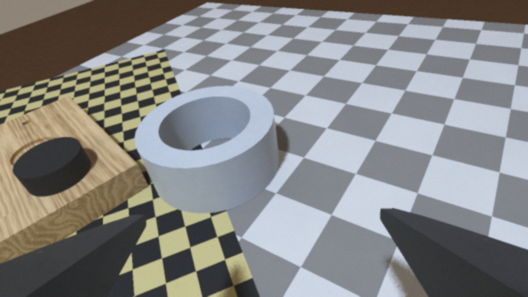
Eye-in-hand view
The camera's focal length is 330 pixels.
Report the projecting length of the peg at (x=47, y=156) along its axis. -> 19 mm
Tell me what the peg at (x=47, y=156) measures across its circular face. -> 50 mm
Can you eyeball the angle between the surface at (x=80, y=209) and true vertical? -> 0 deg
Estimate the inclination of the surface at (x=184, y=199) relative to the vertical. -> 0 deg
